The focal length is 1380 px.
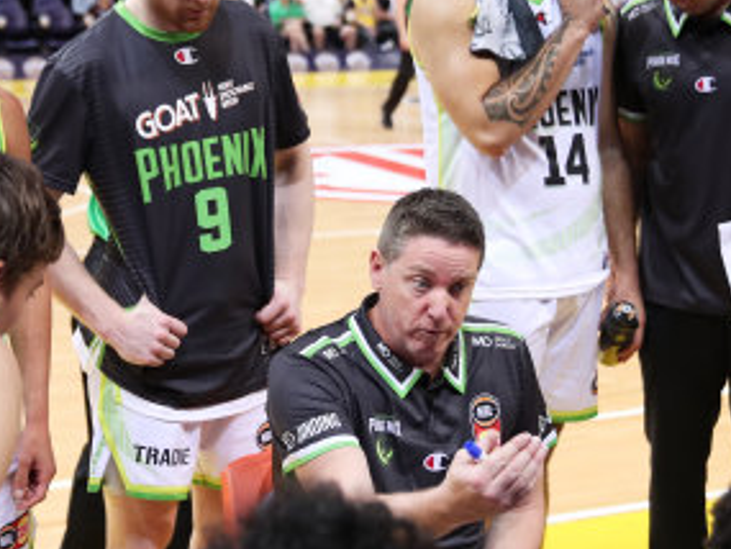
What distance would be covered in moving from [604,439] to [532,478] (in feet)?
10.9

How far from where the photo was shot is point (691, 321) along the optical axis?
393 centimetres

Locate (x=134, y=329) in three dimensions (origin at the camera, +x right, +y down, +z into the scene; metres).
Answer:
(-0.58, 0.14, 3.49)

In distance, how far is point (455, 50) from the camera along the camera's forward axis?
382 cm

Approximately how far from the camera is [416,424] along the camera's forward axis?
3.23 m

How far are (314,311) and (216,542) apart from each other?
19.6 feet

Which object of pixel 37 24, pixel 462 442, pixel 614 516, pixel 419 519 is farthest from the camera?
pixel 37 24

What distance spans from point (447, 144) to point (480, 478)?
1.67 meters

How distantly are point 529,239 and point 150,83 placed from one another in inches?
45.7

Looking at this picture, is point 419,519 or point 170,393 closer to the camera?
point 419,519

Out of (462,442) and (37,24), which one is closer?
(462,442)

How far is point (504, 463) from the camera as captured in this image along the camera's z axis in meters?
2.59

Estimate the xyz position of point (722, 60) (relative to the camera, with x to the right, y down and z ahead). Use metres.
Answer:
(0.99, -0.59, 3.81)

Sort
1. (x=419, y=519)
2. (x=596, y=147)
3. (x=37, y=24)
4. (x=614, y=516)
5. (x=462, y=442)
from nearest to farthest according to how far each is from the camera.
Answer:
(x=419, y=519) < (x=462, y=442) < (x=596, y=147) < (x=614, y=516) < (x=37, y=24)

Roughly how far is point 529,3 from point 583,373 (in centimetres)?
108

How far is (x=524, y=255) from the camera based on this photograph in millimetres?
3937

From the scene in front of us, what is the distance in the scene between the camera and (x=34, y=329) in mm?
3328

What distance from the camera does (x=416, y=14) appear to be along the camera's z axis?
3.90 meters

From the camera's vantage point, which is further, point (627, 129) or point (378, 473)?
point (627, 129)

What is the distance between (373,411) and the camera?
3174 mm

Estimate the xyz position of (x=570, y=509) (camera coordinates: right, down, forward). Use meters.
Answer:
(0.75, 0.86, 5.07)

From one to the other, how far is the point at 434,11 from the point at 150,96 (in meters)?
0.84

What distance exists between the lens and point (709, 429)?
3.98 m
